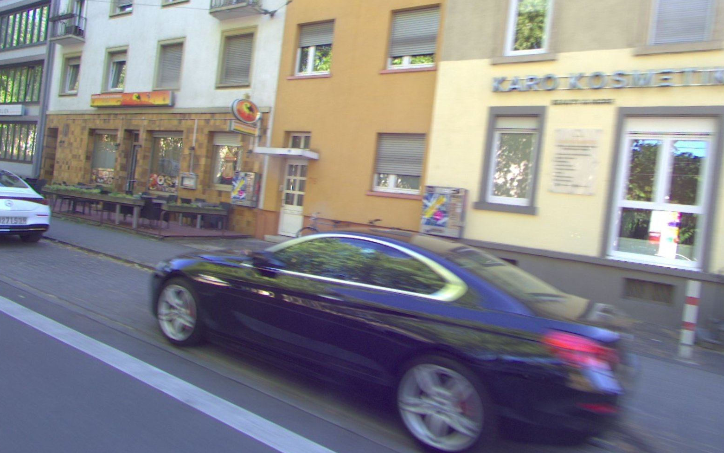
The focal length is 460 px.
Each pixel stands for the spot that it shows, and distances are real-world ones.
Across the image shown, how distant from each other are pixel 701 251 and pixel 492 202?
3729mm

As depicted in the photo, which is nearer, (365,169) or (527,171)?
(527,171)

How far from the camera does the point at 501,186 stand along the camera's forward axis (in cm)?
960

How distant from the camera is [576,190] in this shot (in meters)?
8.63

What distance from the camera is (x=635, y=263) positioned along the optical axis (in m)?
8.00

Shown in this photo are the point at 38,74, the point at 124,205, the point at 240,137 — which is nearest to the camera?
the point at 124,205

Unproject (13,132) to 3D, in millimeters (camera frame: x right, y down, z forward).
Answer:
(-17707, -4571, 23706)

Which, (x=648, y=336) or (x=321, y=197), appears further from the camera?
(x=321, y=197)

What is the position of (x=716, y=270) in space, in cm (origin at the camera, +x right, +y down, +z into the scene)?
(589, 70, 745)

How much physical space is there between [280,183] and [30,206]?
6.24 m

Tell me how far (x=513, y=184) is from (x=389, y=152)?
3.60m

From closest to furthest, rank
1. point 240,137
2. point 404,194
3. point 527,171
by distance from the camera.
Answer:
point 527,171, point 404,194, point 240,137

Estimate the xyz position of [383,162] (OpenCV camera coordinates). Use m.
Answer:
(0.56, -1.62, 12.00)

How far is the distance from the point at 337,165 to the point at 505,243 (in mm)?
5274

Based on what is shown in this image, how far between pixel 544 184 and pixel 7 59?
2828 cm

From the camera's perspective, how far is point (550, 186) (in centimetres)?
888

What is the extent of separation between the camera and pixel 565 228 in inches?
343

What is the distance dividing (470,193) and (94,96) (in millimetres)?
16909

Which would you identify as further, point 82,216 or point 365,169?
point 82,216

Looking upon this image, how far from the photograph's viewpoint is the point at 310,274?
3818mm

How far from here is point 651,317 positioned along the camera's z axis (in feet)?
25.7

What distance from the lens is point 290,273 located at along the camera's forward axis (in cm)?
394

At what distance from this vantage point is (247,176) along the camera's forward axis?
46.2ft
